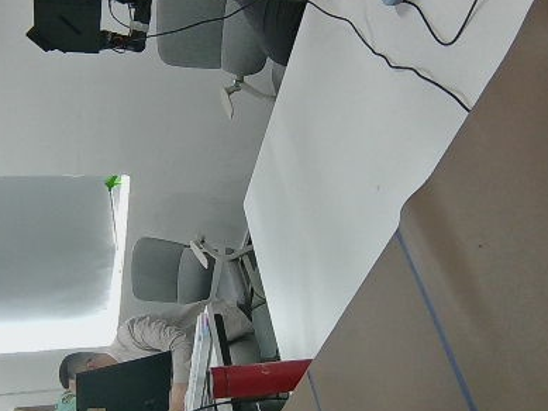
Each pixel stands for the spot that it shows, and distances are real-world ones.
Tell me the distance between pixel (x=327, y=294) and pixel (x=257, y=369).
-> 0.2 meters
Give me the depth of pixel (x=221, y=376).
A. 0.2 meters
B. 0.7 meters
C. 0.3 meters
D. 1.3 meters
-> D.
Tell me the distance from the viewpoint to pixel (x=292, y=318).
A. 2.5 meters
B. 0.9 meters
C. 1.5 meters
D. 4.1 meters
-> C.
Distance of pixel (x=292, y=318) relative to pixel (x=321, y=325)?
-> 0.2 meters
